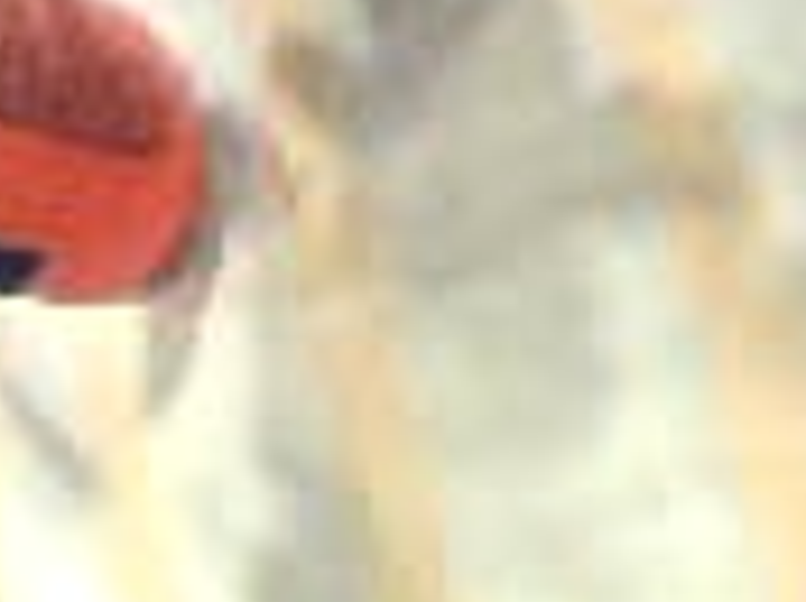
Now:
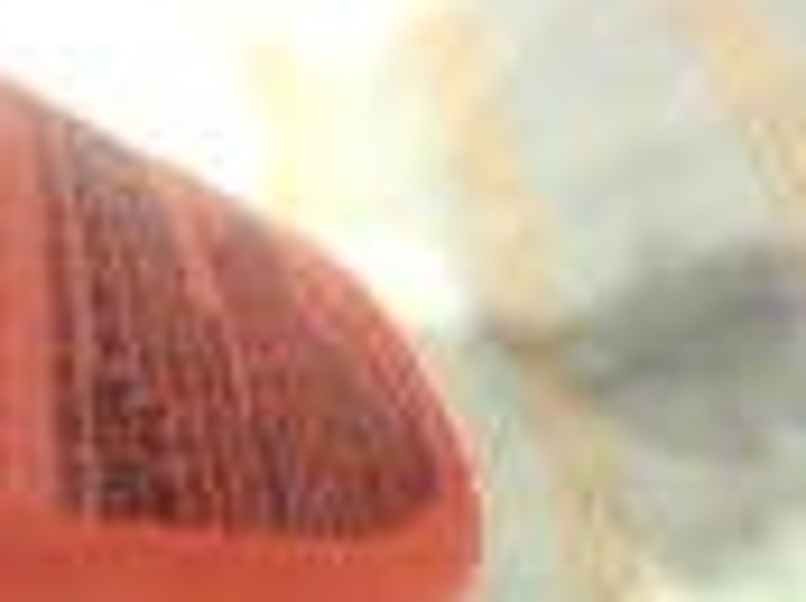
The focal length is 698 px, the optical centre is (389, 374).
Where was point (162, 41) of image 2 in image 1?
out of view
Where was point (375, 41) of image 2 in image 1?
out of view
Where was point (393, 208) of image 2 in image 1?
out of view
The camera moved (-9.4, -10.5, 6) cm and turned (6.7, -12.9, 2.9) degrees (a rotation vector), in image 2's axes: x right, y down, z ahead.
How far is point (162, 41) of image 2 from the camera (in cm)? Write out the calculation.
Same point in image 1: out of view, so can't triangulate
Depth by eye ≈ 28.2 cm
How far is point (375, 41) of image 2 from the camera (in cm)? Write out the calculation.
Same point in image 1: out of view, so can't triangulate
Depth by eye ≈ 20.0 cm
